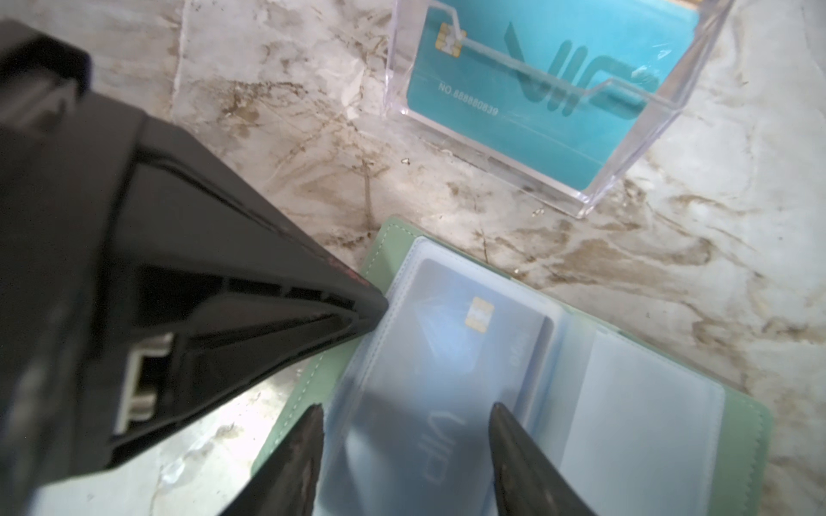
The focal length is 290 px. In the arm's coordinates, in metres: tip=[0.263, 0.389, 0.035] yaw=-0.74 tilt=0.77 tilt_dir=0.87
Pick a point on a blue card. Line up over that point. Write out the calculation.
Blue card: pixel (446, 357)
Where the gripper would land: (404, 416)
Error right in the image ~ 0.015 m
Error up in the image ~ 0.018 m
Image right, in the arm's axes = (cos(yaw), sin(yaw)) = (cos(-0.74), sin(-0.74)) = (0.738, -0.674)
Image up, in the arm's axes = (-sin(yaw), cos(yaw)) = (0.674, 0.738)
Move = error right * image right + error up * image up = 0.015 * (0.738, -0.674) + 0.018 * (0.674, 0.738) = (0.023, 0.003) m
New position = tip + move = (0.263, 0.389) + (0.023, 0.003) = (0.286, 0.392) m
Distance to move = sqrt(0.023**2 + 0.003**2) = 0.023 m
Lined up already (within 0.02 m)? 0.023 >= 0.02, so no
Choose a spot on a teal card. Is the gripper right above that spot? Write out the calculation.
Teal card: pixel (536, 133)
Where the gripper would land: (404, 416)
Error right in the image ~ 0.055 m
Error up in the image ~ 0.099 m
Image right, in the arm's axes = (cos(yaw), sin(yaw)) = (cos(-0.74), sin(-0.74)) = (0.738, -0.674)
Image up, in the arm's axes = (-sin(yaw), cos(yaw)) = (0.674, 0.738)
Move = error right * image right + error up * image up = 0.055 * (0.738, -0.674) + 0.099 * (0.674, 0.738) = (0.107, 0.036) m
New position = tip + move = (0.263, 0.389) + (0.107, 0.036) = (0.370, 0.425) m
Distance to move = sqrt(0.107**2 + 0.036**2) = 0.113 m
Lined up (within 0.02 m)? 0.113 >= 0.02, so no
